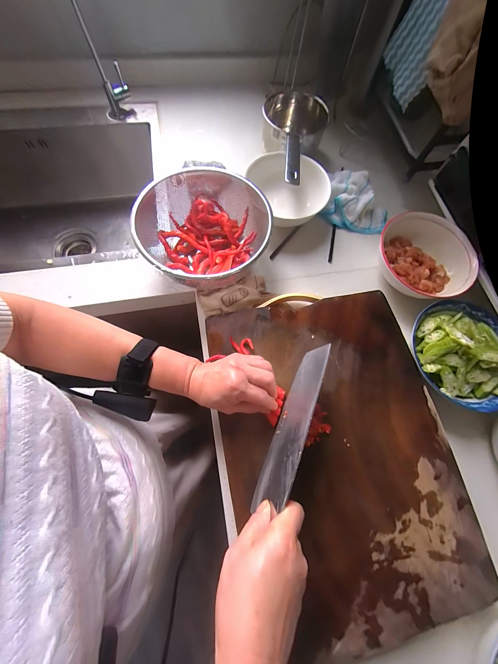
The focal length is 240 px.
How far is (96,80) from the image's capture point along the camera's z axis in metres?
0.512

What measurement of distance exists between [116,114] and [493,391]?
2.972 ft

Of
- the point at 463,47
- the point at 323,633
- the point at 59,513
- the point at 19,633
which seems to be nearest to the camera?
the point at 19,633

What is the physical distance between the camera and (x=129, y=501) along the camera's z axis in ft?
0.839

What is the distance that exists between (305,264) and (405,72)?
378mm

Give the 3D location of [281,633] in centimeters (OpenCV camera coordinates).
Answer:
(2.2, 20.7, 16.2)

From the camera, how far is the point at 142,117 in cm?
53.4

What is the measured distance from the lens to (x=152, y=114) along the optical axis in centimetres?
53.6

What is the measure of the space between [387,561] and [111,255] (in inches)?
24.40

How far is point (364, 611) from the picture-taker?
0.279m

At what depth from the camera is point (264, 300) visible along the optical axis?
0.405 metres

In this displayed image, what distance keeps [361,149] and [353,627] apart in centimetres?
80.4

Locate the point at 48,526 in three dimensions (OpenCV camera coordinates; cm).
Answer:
(-12.6, 12.2, 14.7)

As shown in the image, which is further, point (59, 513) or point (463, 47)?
point (463, 47)

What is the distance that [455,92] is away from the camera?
362 mm

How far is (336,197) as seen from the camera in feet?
1.538

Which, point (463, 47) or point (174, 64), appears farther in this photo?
point (174, 64)

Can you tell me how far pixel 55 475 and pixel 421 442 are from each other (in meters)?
0.418

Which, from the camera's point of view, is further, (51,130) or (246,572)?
(51,130)

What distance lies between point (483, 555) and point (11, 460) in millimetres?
521

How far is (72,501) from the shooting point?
0.169m

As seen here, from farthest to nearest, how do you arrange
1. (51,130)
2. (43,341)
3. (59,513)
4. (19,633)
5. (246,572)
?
1. (51,130)
2. (43,341)
3. (246,572)
4. (59,513)
5. (19,633)

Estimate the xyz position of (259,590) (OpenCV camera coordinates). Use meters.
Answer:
(0.008, 0.185, 0.168)
